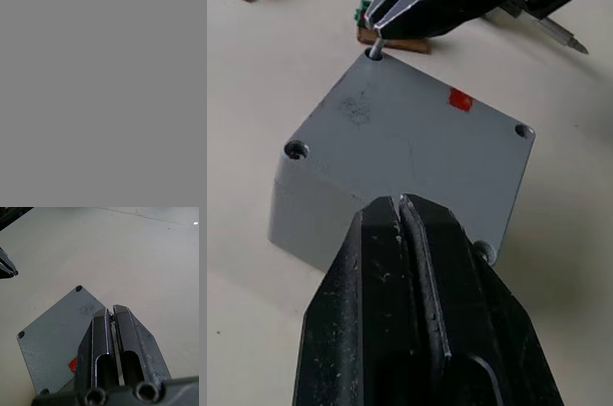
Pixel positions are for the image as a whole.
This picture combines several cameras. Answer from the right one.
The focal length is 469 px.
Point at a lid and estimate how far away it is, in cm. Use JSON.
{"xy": [411, 131], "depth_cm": 16.8}
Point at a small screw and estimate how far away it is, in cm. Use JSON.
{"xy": [378, 45], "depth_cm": 18.4}
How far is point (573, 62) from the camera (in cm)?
32.6
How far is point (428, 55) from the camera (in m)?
0.291
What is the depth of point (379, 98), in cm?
17.4
